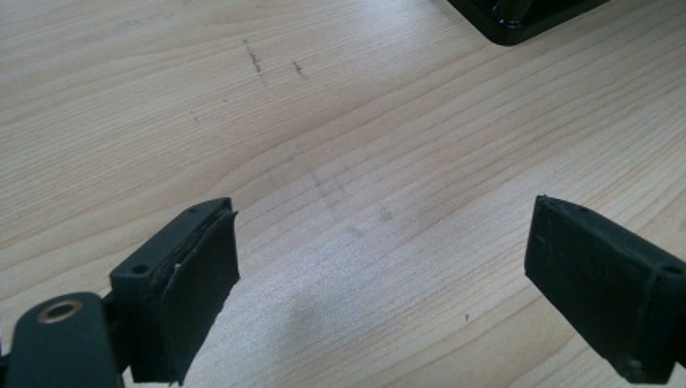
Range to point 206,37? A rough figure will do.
21 cm
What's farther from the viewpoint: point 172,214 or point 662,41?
point 662,41
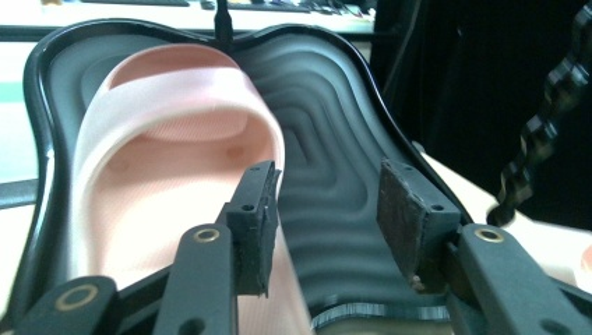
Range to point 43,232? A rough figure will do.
16 cm
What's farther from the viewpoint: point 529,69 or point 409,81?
point 409,81
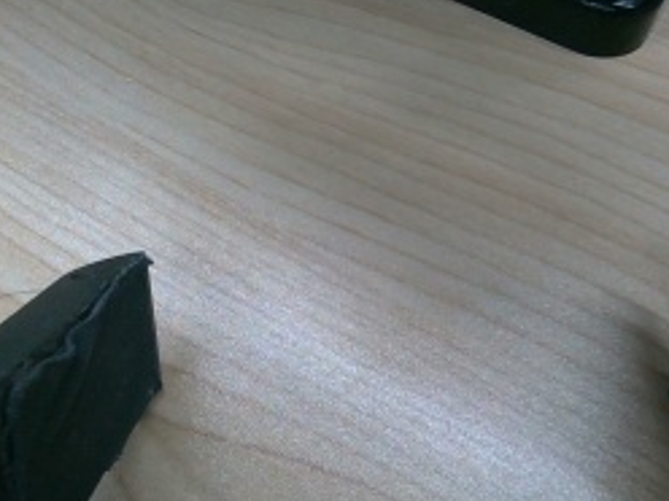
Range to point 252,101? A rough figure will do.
13 cm
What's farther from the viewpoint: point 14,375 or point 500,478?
point 500,478
